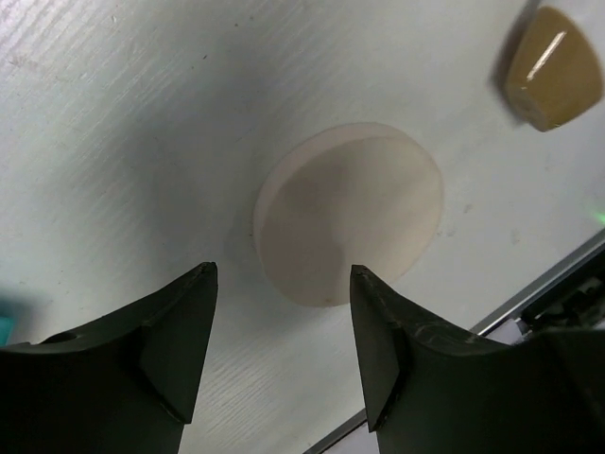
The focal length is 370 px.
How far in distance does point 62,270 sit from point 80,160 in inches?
1.81

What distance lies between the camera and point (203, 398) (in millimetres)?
210

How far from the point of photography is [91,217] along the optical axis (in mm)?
133

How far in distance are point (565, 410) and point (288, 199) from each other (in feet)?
0.409

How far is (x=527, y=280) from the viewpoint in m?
0.255

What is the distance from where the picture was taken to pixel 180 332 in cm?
10.5

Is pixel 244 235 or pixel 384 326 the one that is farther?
pixel 244 235

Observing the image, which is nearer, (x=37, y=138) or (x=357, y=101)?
(x=37, y=138)

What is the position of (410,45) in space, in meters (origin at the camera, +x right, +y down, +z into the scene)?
(0.043, -0.069, 0.137)

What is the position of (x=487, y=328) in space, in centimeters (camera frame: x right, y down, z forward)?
(14.0, 7.2, 26.9)

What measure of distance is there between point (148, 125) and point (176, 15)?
0.114 ft

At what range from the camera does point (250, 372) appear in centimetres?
21.1

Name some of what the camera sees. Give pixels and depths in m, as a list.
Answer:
- puff (349,213): 0.170 m

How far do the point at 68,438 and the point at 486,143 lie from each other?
0.188 metres

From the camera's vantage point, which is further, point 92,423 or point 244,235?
point 244,235

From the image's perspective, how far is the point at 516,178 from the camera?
0.195 meters

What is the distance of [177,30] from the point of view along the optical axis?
111 millimetres

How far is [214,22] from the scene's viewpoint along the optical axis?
11.3 centimetres
